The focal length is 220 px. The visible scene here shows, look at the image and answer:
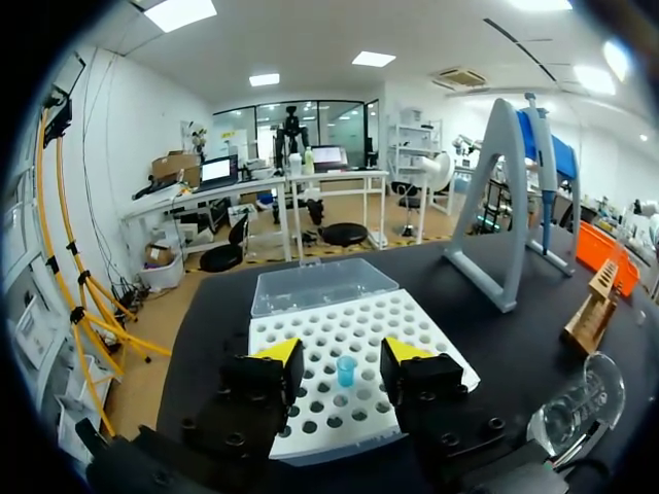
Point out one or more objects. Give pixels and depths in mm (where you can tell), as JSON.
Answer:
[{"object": "white tip box", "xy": [340, 341], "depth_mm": 141}, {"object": "beaker", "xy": [577, 413]}]

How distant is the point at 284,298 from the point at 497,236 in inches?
20.27

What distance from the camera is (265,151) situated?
489.9cm

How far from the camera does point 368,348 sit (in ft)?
0.42

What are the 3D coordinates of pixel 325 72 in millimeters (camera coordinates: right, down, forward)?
(-284, -3716, 3205)

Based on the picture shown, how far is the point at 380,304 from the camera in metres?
0.17

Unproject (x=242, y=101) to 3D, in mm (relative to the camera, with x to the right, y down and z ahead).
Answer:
(-2449, -3933, 4043)

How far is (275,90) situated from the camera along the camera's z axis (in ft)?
12.90

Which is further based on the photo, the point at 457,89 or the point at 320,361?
the point at 457,89

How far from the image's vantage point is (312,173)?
157.4cm

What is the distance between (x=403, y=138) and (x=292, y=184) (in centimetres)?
371.5

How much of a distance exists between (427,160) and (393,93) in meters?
3.62

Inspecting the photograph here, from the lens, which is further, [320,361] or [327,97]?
[327,97]

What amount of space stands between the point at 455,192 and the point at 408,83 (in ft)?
9.07

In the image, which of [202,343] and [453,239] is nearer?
[202,343]

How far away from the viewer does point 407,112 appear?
3.81 metres

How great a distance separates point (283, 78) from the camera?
3.31m

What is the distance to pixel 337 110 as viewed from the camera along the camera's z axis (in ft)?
15.73
